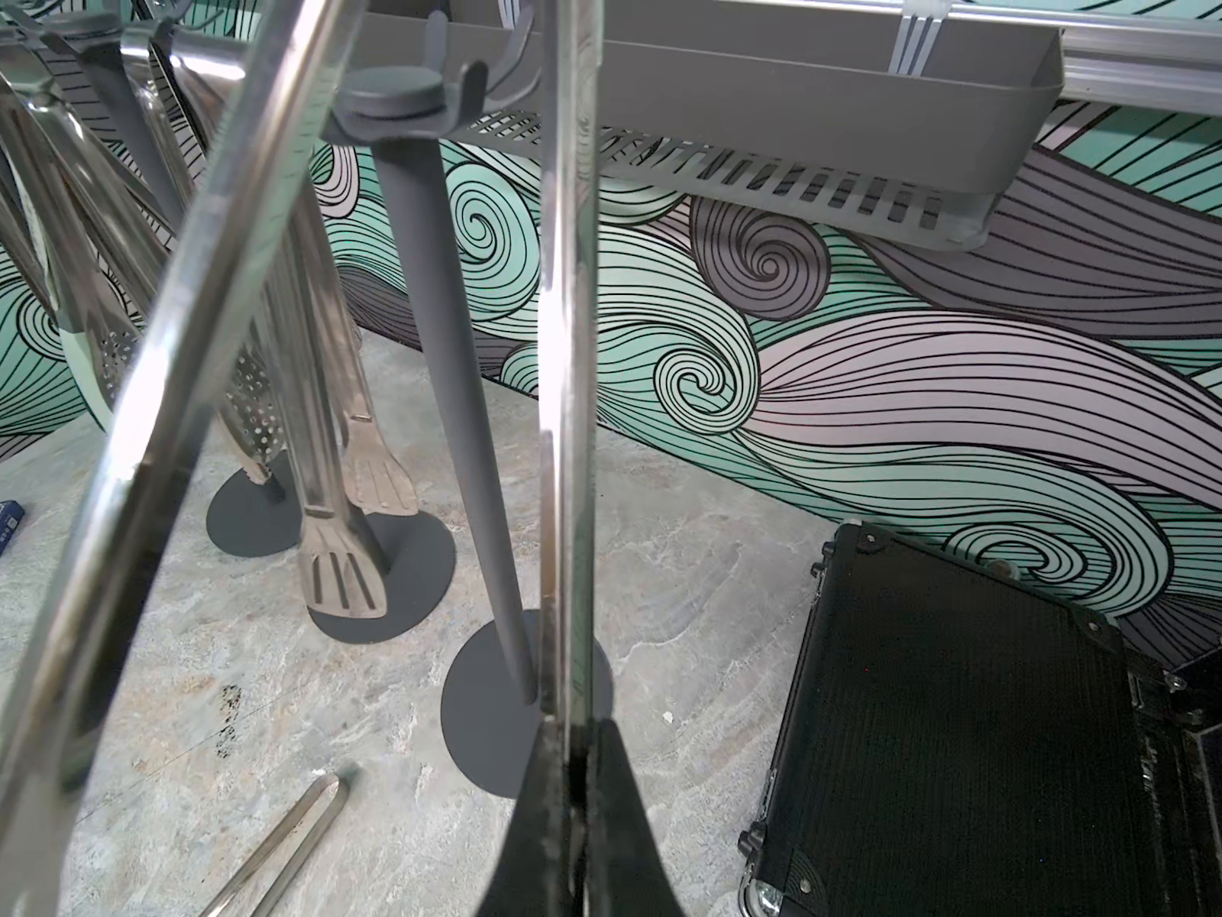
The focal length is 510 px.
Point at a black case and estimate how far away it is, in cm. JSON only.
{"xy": [980, 772], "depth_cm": 34.4}
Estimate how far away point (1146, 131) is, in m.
0.29
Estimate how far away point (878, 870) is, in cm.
30.9
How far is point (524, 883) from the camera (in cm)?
6.1
